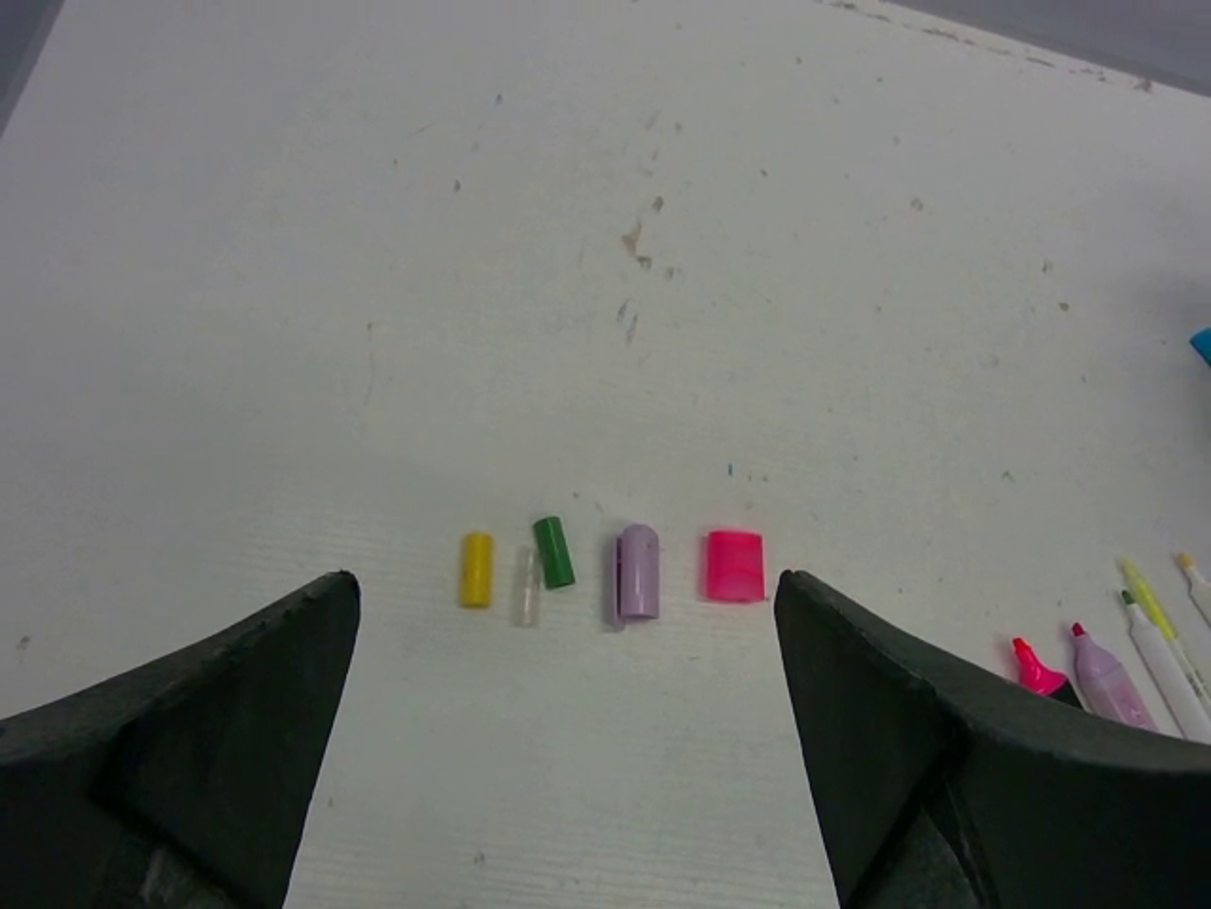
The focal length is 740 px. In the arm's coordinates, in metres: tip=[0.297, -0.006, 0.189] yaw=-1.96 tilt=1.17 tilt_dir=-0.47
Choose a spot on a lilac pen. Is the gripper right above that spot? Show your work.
Lilac pen: pixel (1111, 695)
Where the gripper would land: (514, 645)
Gap right in the image ≈ 0.287 m
Gap up in the image ≈ -0.022 m
Image right, in the arm's axes = (cos(yaw), sin(yaw)) = (cos(-1.96), sin(-1.96)) = (-0.379, -0.925)
Image up, in the arm's axes = (-sin(yaw), cos(yaw)) = (0.925, -0.379)
Move = gap right × image right + gap up × image up = 0.287 × (-0.379, -0.925) + (-0.022) × (0.925, -0.379) = (-0.129, -0.257) m
Target = tip + move = (0.297, -0.006) + (-0.129, -0.257) = (0.168, -0.263) m
Length of the move = √((-0.129)² + (-0.257)²) = 0.288 m
Lined up (within 0.02 m)? 0.288 ≥ 0.02, so no
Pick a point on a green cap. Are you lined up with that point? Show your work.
Green cap: pixel (549, 531)
Where the gripper would land: (514, 645)
Gap right in the image ≈ 0.013 m
Gap up in the image ≈ 0.048 m
Image right, in the arm's axes = (cos(yaw), sin(yaw)) = (cos(-1.96), sin(-1.96)) = (-0.379, -0.925)
Image up, in the arm's axes = (-sin(yaw), cos(yaw)) = (0.925, -0.379)
Move = gap right × image right + gap up × image up = 0.013 × (-0.379, -0.925) + 0.048 × (0.925, -0.379) = (0.039, -0.030) m
Target = tip + move = (0.297, -0.006) + (0.039, -0.030) = (0.336, -0.036) m
Length of the move = √(0.039² + (-0.030)²) = 0.049 m
Lined up (within 0.02 m)? 0.049 ≥ 0.02, so no
